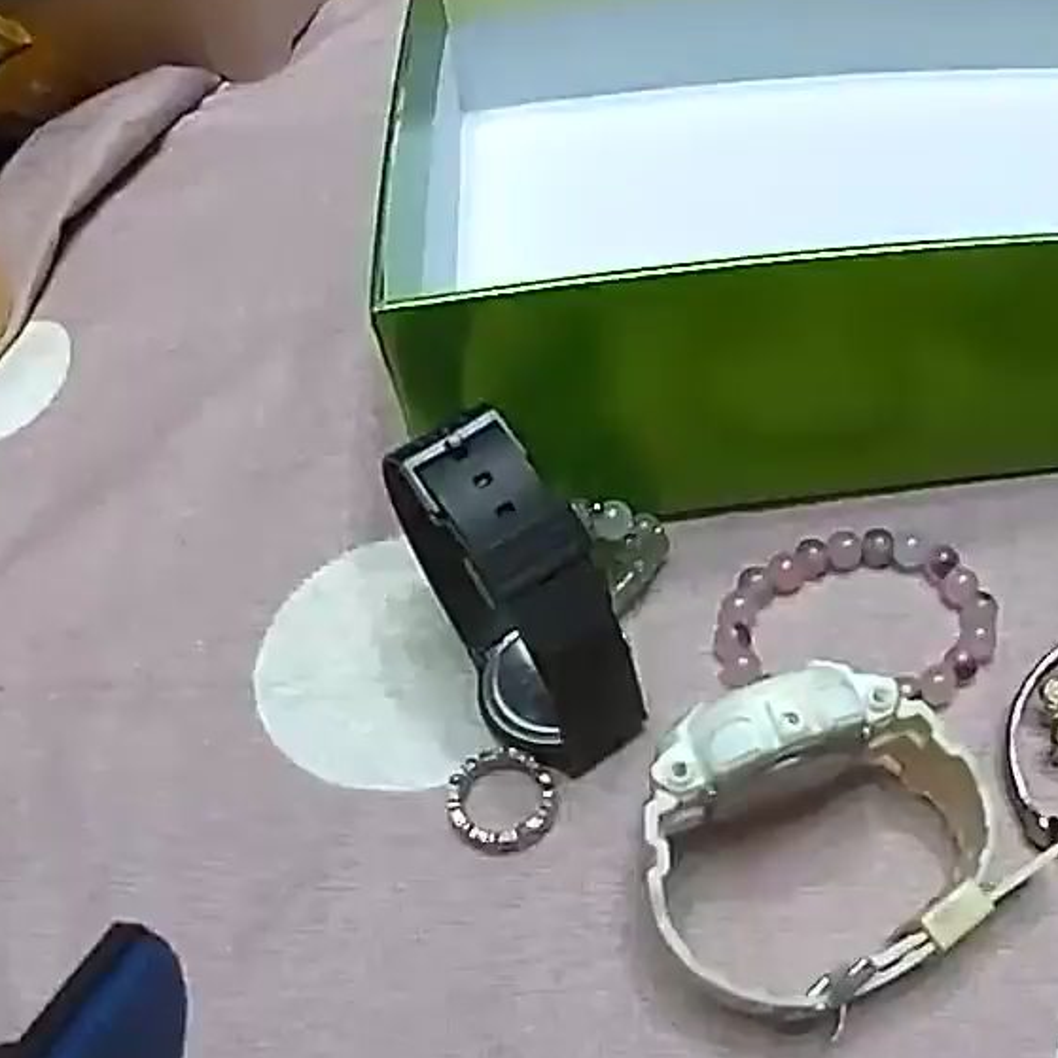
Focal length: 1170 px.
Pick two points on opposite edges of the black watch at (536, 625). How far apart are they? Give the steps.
Actual size ≈ 7.3 cm
Edge pixels: (450, 424), (595, 762)
Apparent size = √((595 − 450)² + (762 − 424)²) = 368 px
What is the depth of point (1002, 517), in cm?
26.9
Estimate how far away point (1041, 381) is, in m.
0.25
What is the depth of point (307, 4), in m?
0.45
